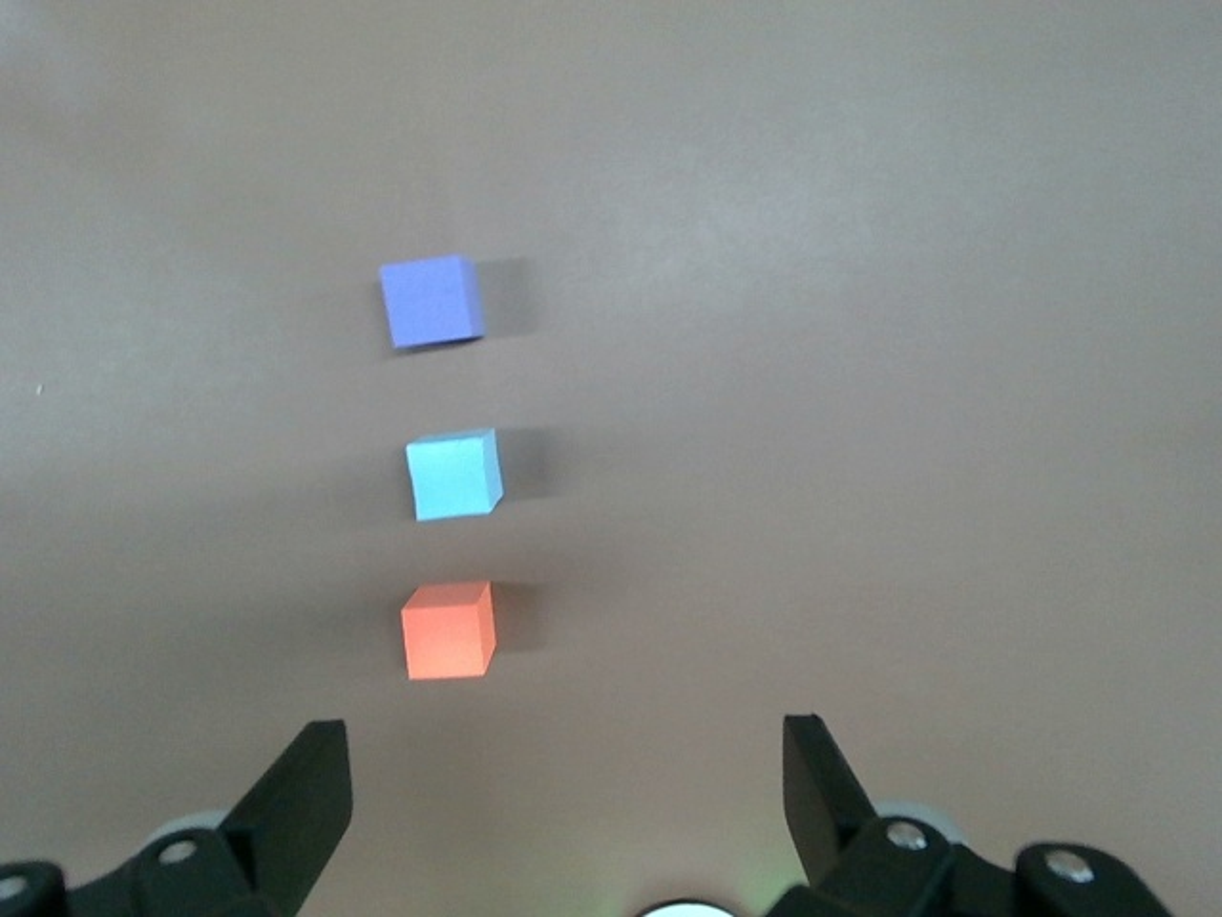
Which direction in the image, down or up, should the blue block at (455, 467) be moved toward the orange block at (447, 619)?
down

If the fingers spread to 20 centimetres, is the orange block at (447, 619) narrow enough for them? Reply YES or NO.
YES

